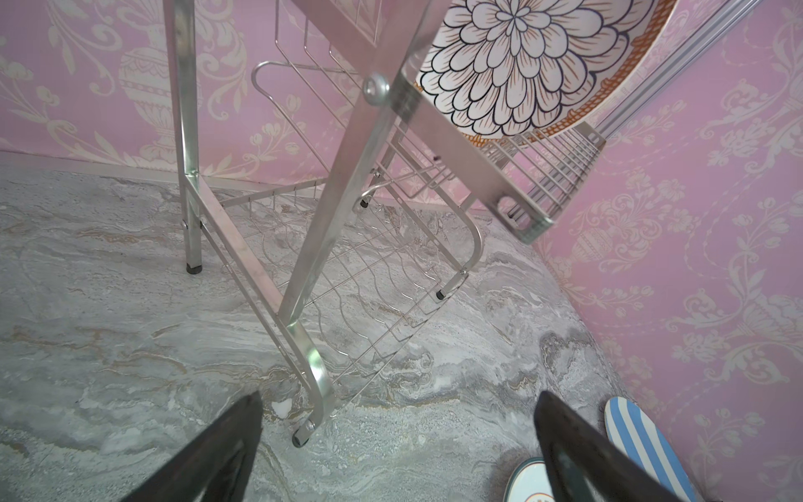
[request] In the photo, does the dish rack at <361, 265> need to be moved right or left to come in line with the stationary gripper?
[reply] right
[request] Relative to the dish rack at <361, 265>, is the petal-patterned plate at <525, 63> on the left or the right in the image?
[reply] right
[request] Does the dish rack at <361, 265> have to move farther from or closer to the camera to get to the petal-patterned plate at <525, 63>?
[reply] closer
[request] is the dish rack at <361, 265> down or up from the petal-patterned plate at <525, 63> in the photo? one word answer
[reply] down
